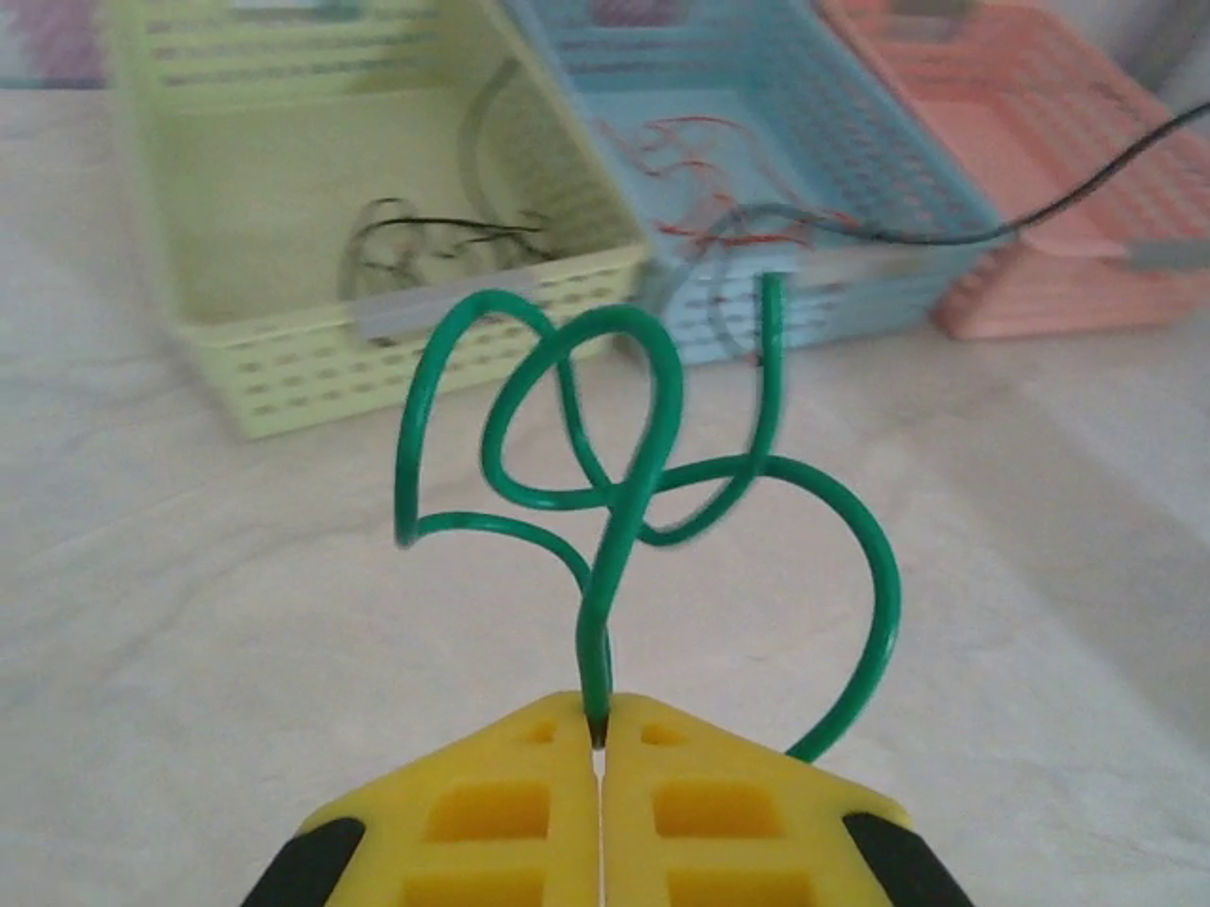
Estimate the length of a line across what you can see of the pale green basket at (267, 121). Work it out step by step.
Physical span ≈ 21.2 cm
Edges: (145, 228), (576, 123)
Apparent span = sqrt((576 - 145)^2 + (228 - 123)^2) = 444 px
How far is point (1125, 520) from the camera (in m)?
0.403
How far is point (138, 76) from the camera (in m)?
0.408
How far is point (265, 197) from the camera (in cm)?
43.4
